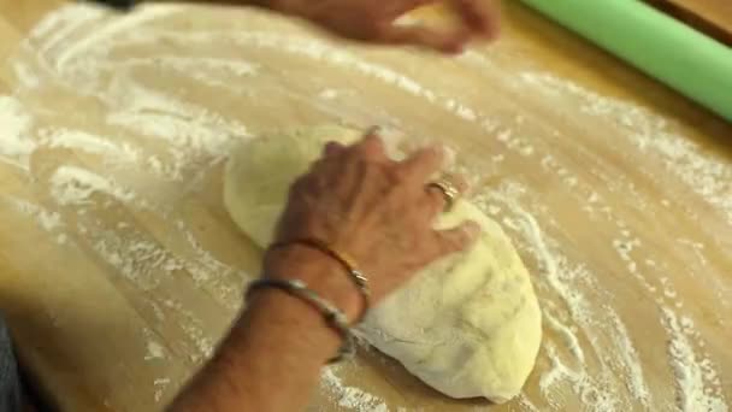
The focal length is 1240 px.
Tell me if the dough at pixel (438, 305) would slide into a 0.089m opening without touching the sides. (yes/no)
No
Tell me how long the dough at pixel (438, 305) is, end to end.
The object referred to as the dough at pixel (438, 305) is roughly 0.269m long.
Could you estimate how far the silver bracelet at pixel (317, 304) is from the camera?
From the viewpoint of this photo, the silver bracelet at pixel (317, 304) is 0.714m away.
What's the distance from my viewpoint to the dough at pixel (438, 305)?
Measured from the camera, the dough at pixel (438, 305) is 0.905m away.
distance from the silver bracelet at pixel (317, 304) to the dough at pixel (438, 305)?
A string stretched from the silver bracelet at pixel (317, 304) to the dough at pixel (438, 305) would measure 0.208m.
How far does the silver bracelet at pixel (317, 304) extend at its longest?
Measured along its longest side, the silver bracelet at pixel (317, 304) is about 0.065m.
